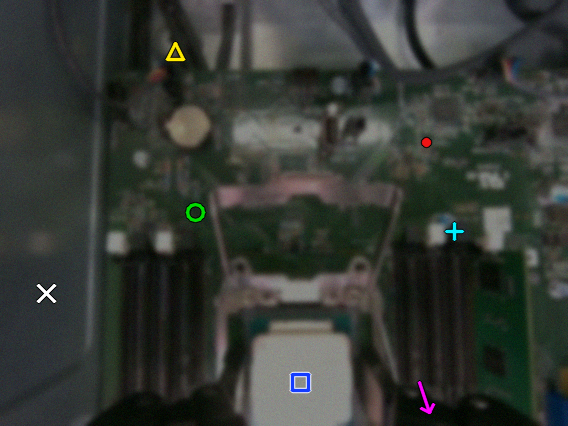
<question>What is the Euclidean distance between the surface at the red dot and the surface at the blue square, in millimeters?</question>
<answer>roughly 125mm</answer>
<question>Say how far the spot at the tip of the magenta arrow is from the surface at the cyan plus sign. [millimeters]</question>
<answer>roughly 79mm</answer>
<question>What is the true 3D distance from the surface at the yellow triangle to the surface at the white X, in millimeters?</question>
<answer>roughly 135mm</answer>
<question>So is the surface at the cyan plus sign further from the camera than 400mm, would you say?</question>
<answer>no</answer>
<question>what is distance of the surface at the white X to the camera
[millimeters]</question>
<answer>roughly 126mm</answer>
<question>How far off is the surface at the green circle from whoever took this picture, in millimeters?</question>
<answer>roughly 165mm</answer>
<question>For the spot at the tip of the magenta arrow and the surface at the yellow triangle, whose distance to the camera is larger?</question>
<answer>the surface at the yellow triangle</answer>
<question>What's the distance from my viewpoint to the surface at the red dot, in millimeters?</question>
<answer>roughly 169mm</answer>
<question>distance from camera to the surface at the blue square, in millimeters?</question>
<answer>roughly 149mm</answer>
